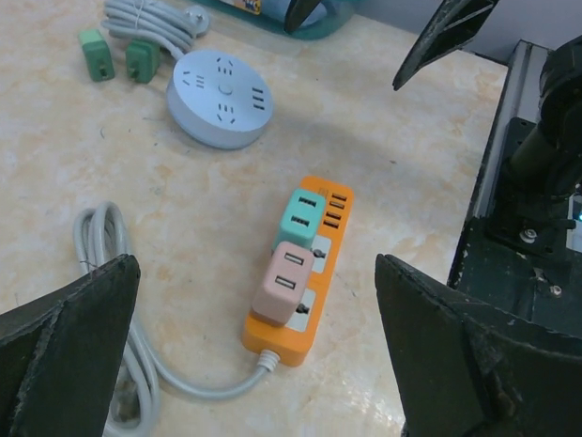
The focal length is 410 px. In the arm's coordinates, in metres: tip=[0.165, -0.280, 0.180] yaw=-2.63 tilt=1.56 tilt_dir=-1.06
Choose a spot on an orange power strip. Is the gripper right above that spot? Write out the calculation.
Orange power strip: at (288, 340)
Going straight down, the gripper lands at: (240, 392)
Offset right in the image ~ 0.031 m
Offset up in the image ~ 0.027 m
Image right, in the arm's axes = (cos(yaw), sin(yaw)) = (cos(-2.63), sin(-2.63)) = (-0.872, -0.490)
Image up, in the arm's axes = (-sin(yaw), cos(yaw)) = (0.490, -0.872)
Move = offset right * image right + offset up * image up = 0.031 * (-0.872, -0.490) + 0.027 * (0.490, -0.872) = (-0.014, -0.039) m
Goal = tip + move = (0.165, -0.280) + (-0.014, -0.039) = (0.151, -0.319) m
Length of the move = sqrt((-0.014)**2 + (-0.039)**2) = 0.041 m
Lined up (within 0.02 m)? 0.041 >= 0.02, so no
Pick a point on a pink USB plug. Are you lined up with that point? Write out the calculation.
Pink USB plug: at (280, 291)
Going straight down, the gripper lands at: (240, 392)
Offset right in the image ~ 0.020 m
Offset up in the image ~ 0.038 m
Image right, in the arm's axes = (cos(yaw), sin(yaw)) = (cos(-2.63), sin(-2.63)) = (-0.872, -0.490)
Image up, in the arm's axes = (-sin(yaw), cos(yaw)) = (0.490, -0.872)
Move = offset right * image right + offset up * image up = 0.020 * (-0.872, -0.490) + 0.038 * (0.490, -0.872) = (0.001, -0.043) m
Goal = tip + move = (0.165, -0.280) + (0.001, -0.043) = (0.166, -0.323) m
Length of the move = sqrt(0.001**2 + (-0.043)**2) = 0.043 m
Lined up (within 0.02 m)? 0.043 >= 0.02, so no
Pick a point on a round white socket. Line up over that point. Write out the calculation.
Round white socket: at (220, 99)
Going straight down, the gripper lands at: (240, 392)
Offset right in the image ~ -0.027 m
Offset up in the image ~ 0.260 m
Image right, in the arm's axes = (cos(yaw), sin(yaw)) = (cos(-2.63), sin(-2.63)) = (-0.872, -0.490)
Image up, in the arm's axes = (-sin(yaw), cos(yaw)) = (0.490, -0.872)
Move = offset right * image right + offset up * image up = -0.027 * (-0.872, -0.490) + 0.260 * (0.490, -0.872) = (0.151, -0.213) m
Goal = tip + move = (0.165, -0.280) + (0.151, -0.213) = (0.316, -0.493) m
Length of the move = sqrt(0.151**2 + (-0.213)**2) = 0.261 m
Lined up before moving (within 0.02 m)? 0.261 >= 0.02, so no
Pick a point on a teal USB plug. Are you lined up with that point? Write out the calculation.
Teal USB plug: at (302, 215)
Going straight down, the gripper lands at: (240, 392)
Offset right in the image ~ 0.038 m
Offset up in the image ~ 0.097 m
Image right, in the arm's axes = (cos(yaw), sin(yaw)) = (cos(-2.63), sin(-2.63)) = (-0.872, -0.490)
Image up, in the arm's axes = (-sin(yaw), cos(yaw)) = (0.490, -0.872)
Move = offset right * image right + offset up * image up = 0.038 * (-0.872, -0.490) + 0.097 * (0.490, -0.872) = (0.014, -0.103) m
Goal = tip + move = (0.165, -0.280) + (0.014, -0.103) = (0.179, -0.383) m
Length of the move = sqrt(0.014**2 + (-0.103)**2) = 0.104 m
Lined up (within 0.02 m)? 0.104 >= 0.02, so no
